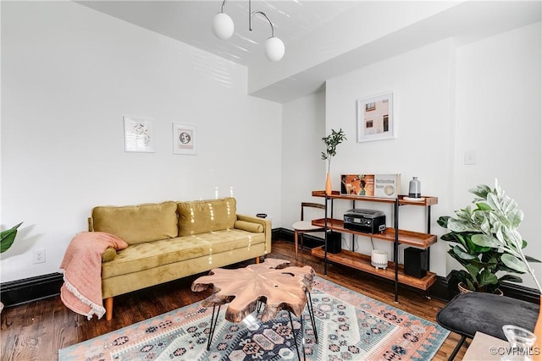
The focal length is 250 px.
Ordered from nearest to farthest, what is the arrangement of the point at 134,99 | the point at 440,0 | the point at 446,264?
1. the point at 440,0
2. the point at 446,264
3. the point at 134,99

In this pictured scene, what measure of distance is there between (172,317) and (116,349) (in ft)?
1.42

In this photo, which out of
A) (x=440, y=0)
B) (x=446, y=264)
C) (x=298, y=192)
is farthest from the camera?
(x=298, y=192)

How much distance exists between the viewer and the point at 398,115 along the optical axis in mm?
2650

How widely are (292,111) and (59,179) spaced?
326cm

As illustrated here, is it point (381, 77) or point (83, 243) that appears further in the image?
point (381, 77)

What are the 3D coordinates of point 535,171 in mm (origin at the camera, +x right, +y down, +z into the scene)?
(2213, -78, 2092)

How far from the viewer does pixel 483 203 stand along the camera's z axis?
1973mm

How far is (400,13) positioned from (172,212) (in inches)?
118

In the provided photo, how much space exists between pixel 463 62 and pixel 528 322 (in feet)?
7.63

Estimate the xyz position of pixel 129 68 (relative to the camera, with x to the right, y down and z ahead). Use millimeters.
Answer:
(-1612, -1280, 2844)

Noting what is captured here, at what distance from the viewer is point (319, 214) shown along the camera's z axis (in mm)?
3875

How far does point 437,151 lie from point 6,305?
4118 millimetres

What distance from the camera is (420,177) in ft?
8.22

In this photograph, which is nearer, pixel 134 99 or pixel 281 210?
pixel 134 99

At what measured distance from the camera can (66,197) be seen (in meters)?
2.49

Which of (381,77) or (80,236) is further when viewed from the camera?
(381,77)

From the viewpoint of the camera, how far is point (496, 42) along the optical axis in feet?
7.42

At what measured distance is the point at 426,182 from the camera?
246 cm

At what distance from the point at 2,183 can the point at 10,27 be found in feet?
4.58

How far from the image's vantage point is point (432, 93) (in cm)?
240

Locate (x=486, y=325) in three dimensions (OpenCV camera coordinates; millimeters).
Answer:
(1004, 678, 1165)

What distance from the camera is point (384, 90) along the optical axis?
2746mm
